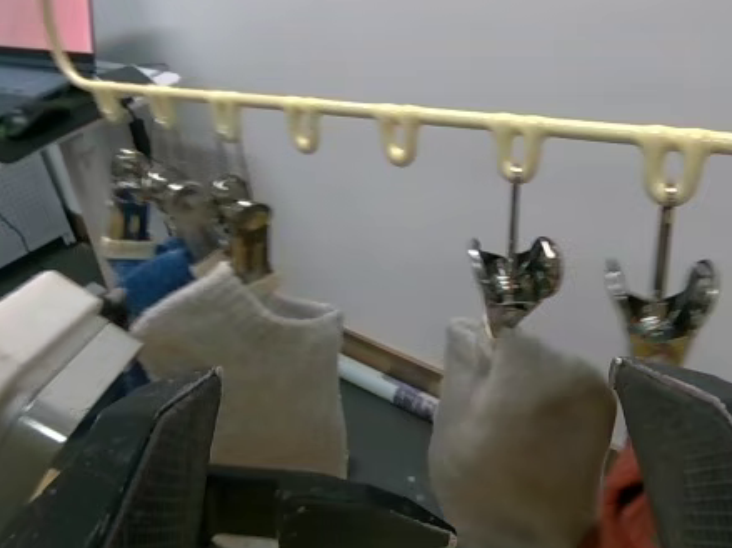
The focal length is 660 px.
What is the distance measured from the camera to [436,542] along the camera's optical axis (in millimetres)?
167

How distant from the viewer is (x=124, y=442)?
2.89 inches

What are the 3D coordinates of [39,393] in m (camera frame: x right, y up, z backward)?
(-0.060, -0.022, -0.118)

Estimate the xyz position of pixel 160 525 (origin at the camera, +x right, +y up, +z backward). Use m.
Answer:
(-0.024, -0.029, -0.073)

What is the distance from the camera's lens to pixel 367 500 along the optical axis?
16.6cm

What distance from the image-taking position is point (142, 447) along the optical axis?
0.239ft

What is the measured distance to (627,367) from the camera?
0.103 m

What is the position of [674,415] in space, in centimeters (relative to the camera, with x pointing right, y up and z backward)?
(4.1, -1.9, -8.6)

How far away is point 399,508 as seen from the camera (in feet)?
0.549

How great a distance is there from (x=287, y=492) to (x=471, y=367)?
0.491 feet

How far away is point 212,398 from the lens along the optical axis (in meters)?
0.100

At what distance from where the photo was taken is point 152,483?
0.072 m

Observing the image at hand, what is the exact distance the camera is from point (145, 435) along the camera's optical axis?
75mm
